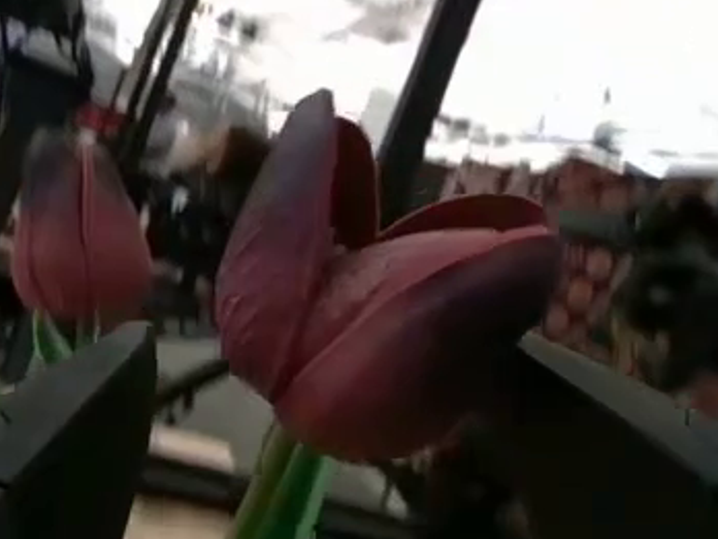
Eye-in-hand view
distance camera the surface at (423, 44)
(Unit: cm) Just the number.
Answer:
69.5
distance camera the surface at (533, 98)
(Unit: cm) Just the number.
Answer:
388.6
Looking at this photo, would you say the surface at (646, 75) is nearer to the camera than the surface at (417, 269)? (Y/N)
Answer:
N
In this picture, how far from the camera is the surface at (378, 9), in cm? Just the number.
Answer:
425.7
Looking at this photo, what's the depth of the surface at (291, 414), in cm? Just the number.
Answer:
9.8
Is the separation between the surface at (337, 283) and the camera under 6.8 cm? (Y/N)
Answer:
N
Give an estimate of the distance between the surface at (378, 9) and the surface at (423, 44). (Unit: cm) Just the number.
Answer:
383.9
